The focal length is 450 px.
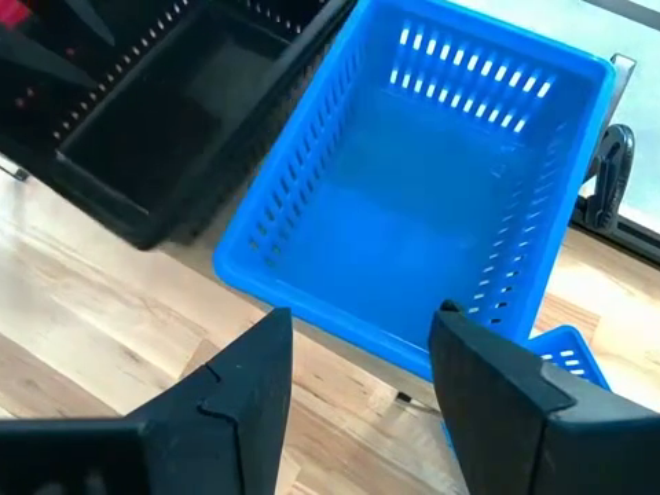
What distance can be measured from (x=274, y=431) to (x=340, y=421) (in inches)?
11.27

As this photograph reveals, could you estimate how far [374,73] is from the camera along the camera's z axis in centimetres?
24.7

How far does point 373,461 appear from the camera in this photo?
0.339 m

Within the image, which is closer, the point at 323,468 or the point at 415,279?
the point at 415,279

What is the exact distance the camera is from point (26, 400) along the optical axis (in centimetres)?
34.4

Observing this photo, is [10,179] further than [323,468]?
Yes

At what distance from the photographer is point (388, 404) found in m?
0.352

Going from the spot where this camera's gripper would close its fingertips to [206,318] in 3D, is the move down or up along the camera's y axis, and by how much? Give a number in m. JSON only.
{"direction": "down", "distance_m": 0.040}

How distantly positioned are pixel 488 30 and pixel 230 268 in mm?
157

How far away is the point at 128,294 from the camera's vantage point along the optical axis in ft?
1.218

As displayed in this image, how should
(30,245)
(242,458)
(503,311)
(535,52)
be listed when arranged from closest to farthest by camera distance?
1. (242,458)
2. (503,311)
3. (535,52)
4. (30,245)

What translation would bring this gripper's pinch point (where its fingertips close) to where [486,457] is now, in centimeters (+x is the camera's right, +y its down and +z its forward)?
(1.9, 1.8, -3.2)

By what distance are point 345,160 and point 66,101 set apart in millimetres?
162

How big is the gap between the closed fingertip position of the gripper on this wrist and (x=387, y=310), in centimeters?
11.4

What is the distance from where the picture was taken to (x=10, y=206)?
1.284 ft

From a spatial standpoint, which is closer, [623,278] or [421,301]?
[421,301]

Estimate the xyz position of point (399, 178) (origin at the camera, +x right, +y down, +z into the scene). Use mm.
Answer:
(37, -37, 242)

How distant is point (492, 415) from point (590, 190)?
0.387m

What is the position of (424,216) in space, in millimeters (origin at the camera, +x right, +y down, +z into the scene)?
(49, -16, 236)

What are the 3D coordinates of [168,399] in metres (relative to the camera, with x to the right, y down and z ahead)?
(-0.023, 0.021, 0.062)

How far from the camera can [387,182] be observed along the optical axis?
0.792ft

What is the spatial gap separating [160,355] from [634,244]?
0.405 m

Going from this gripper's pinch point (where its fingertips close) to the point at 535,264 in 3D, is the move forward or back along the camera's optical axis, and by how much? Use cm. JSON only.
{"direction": "forward", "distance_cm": 6.0}

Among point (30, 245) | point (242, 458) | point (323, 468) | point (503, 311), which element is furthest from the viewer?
point (30, 245)

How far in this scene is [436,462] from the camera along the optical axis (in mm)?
340

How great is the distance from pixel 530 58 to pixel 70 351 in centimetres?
38.0

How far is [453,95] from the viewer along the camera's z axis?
23.8cm
